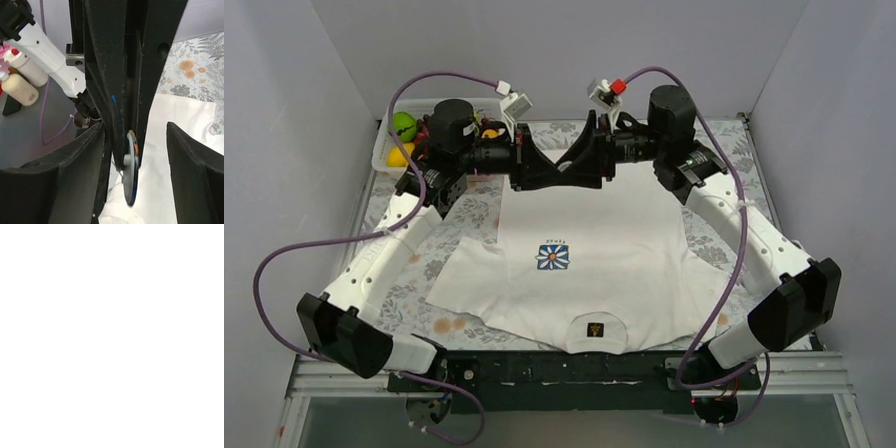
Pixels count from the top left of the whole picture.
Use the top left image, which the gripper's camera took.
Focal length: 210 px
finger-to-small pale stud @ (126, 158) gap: 3.5 centimeters
